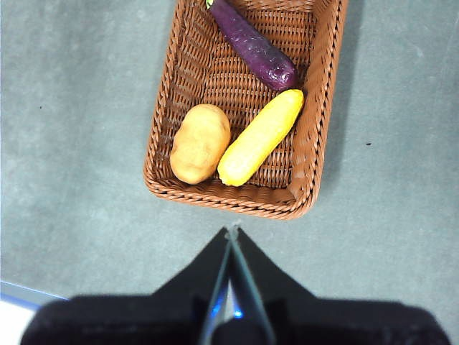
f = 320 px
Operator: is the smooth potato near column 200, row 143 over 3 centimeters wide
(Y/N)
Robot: Y
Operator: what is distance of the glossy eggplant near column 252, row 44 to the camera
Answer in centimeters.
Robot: 37.0 centimeters
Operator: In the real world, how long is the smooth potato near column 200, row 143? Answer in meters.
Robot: 0.091 meters
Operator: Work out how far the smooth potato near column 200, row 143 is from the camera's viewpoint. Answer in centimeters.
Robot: 34.8 centimeters
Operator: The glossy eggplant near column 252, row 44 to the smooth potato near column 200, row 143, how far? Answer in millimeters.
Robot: 130 millimeters
